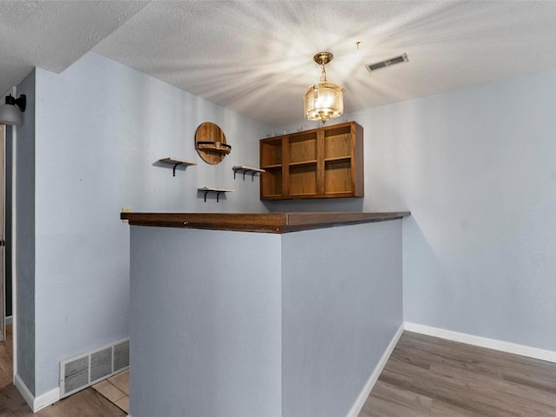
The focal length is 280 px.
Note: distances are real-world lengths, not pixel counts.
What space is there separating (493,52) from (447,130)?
29.9 inches

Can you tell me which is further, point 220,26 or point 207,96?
point 207,96

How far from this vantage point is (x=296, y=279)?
1.03 meters

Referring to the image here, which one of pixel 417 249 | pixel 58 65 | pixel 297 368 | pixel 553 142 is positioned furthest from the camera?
pixel 417 249

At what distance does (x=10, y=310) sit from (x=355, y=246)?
3.84 meters

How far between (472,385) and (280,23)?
261cm

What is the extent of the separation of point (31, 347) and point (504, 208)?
356 cm

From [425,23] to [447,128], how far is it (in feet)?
4.12

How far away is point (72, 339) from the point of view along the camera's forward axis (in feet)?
6.11

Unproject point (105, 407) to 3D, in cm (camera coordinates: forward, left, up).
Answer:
(171, 104, -120)

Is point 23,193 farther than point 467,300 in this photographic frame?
No

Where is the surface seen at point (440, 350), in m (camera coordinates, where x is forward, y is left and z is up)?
(2.36, -1.35, -1.19)

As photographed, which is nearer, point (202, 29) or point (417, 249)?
point (202, 29)

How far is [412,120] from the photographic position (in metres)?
2.80

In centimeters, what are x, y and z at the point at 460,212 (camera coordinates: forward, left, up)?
(255, -164, -4)

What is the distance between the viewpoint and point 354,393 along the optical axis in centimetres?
158

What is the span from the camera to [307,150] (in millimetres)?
3405

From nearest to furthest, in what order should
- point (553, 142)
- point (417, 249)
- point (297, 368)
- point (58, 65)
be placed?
point (297, 368) < point (58, 65) < point (553, 142) < point (417, 249)

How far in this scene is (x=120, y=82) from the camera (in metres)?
2.14

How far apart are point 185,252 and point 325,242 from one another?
1.97 ft

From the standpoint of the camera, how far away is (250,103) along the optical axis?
115 inches

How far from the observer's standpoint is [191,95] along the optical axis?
2.70 m

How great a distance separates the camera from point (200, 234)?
116 centimetres
